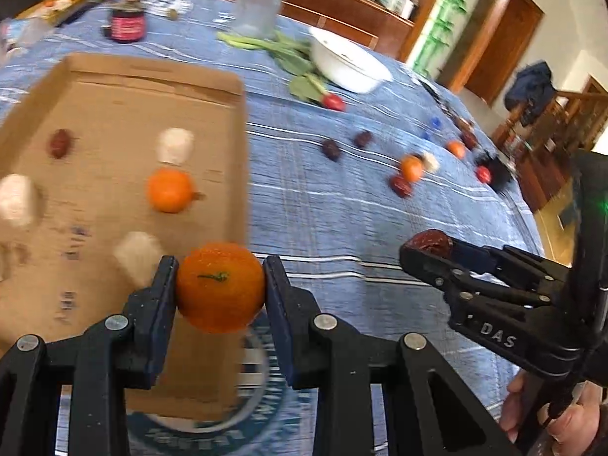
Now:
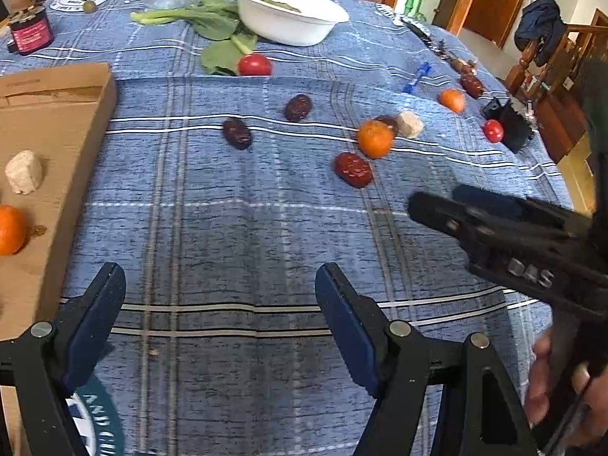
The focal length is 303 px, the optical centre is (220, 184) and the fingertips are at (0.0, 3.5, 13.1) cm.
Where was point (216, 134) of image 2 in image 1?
[315, 147]
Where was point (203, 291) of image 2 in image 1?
[332, 248]
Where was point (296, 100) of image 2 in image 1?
[362, 134]
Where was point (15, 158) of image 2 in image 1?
[170, 132]
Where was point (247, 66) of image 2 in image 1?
[329, 101]
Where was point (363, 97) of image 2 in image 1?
[400, 138]
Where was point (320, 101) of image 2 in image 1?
[372, 137]
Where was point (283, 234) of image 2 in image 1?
[366, 219]
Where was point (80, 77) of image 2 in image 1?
[209, 79]
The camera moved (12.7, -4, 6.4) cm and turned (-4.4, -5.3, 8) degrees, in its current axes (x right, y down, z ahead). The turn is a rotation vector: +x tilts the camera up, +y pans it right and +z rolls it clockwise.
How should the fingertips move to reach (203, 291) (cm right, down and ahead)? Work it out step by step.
Same point in image 1: (332, 248)
Lens distortion: small
Without the rotation = (332, 248) rotated by (4.4, 5.3, -8) degrees = (370, 208)
Shift in x = 370 − 203 = 167 px
Pixels from centre = 370 − 220 = 150 px
Depth = (focal length × move right − pixels from centre × move ahead) ÷ shift = (303 × 12.7 − 150 × 6.4) ÷ 167 = (3848.1 − 960) ÷ 167 = 2888.1 ÷ 167 = 17.3 cm
Right of the camera ≈ -1.0 cm
Down from the camera ≈ 6.4 cm
From the fingertips = (right, down, depth) − fingertips = (-1.0, 6.4, 17.3) − (0.0, 3.5, 13.1) = (-1.0, 2.9, 4.2) cm
Between the fingers? no
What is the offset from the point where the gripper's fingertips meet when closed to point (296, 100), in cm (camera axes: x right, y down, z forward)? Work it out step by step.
Same point in image 1: (362, 134)
Lens distortion: too large to triangulate
Depth ≈ 24.9 cm
Right of the camera ≈ 6.5 cm
Down from the camera ≈ -7.2 cm
From the fingertips = (right, down, depth) − fingertips = (6.5, -7.2, 24.9) − (0.0, 3.5, 13.1) = (6.5, -10.7, 11.8) cm
Between the fingers? no
